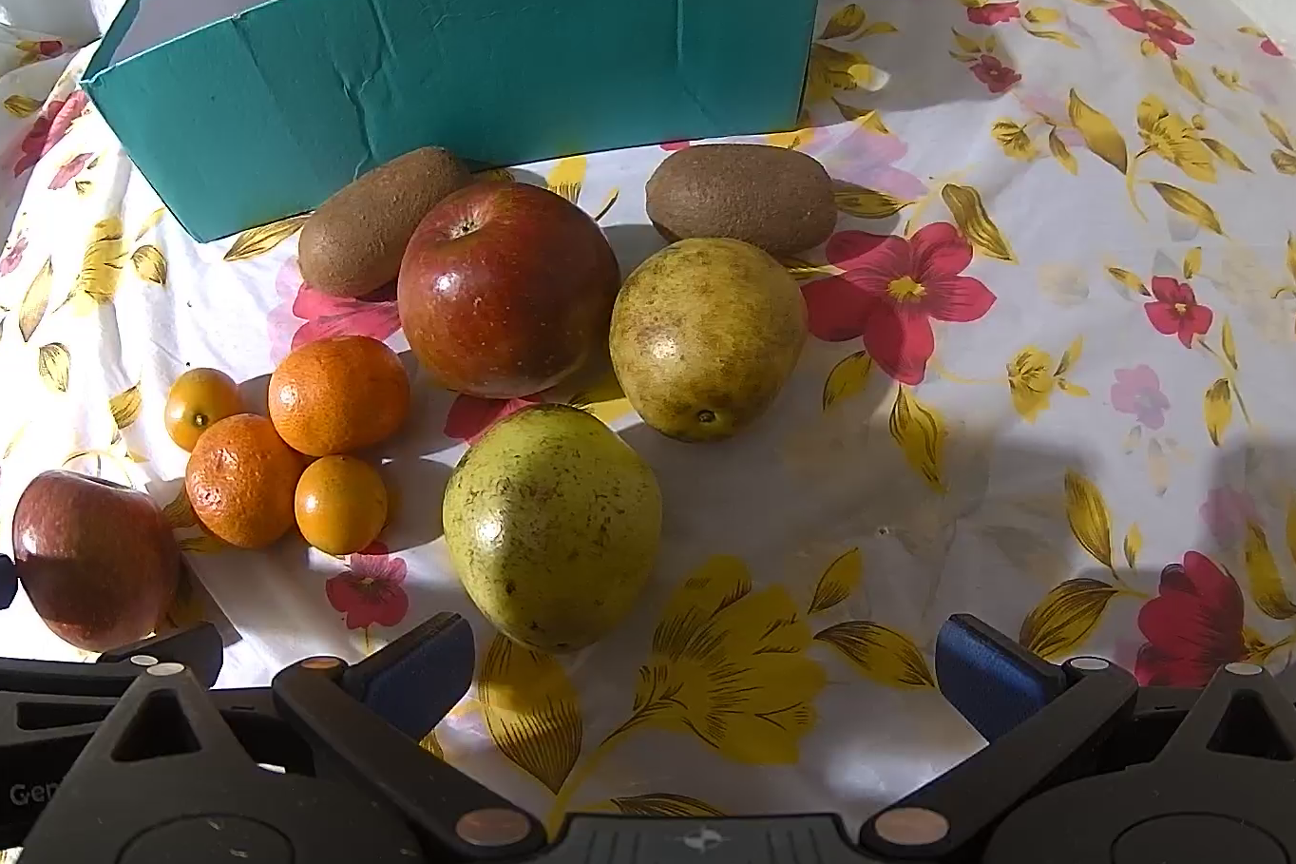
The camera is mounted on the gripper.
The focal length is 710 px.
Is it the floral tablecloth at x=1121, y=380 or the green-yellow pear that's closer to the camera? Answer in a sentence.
The green-yellow pear is closest.
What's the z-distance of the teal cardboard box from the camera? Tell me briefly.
21.3 cm or so.
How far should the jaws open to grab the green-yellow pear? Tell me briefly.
About 5.8 cm.
